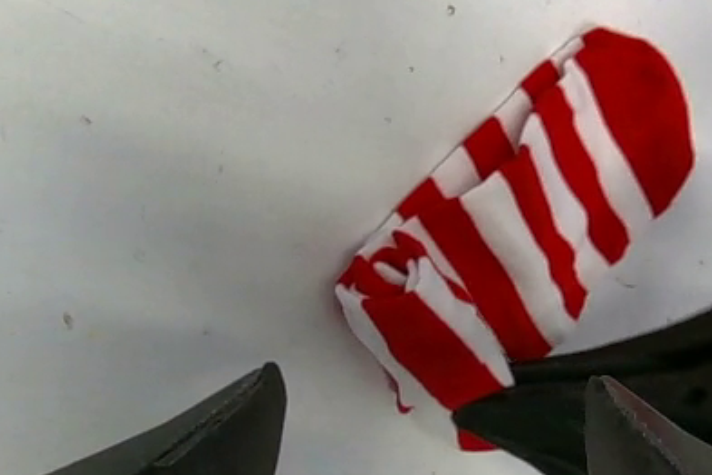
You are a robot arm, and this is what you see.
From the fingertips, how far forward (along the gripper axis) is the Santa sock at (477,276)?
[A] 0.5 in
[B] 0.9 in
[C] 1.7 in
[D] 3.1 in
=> D
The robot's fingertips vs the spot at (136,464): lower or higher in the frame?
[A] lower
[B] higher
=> B
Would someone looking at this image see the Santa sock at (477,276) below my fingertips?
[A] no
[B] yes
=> A
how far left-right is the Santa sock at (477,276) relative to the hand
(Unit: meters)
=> Right by 0.010 m
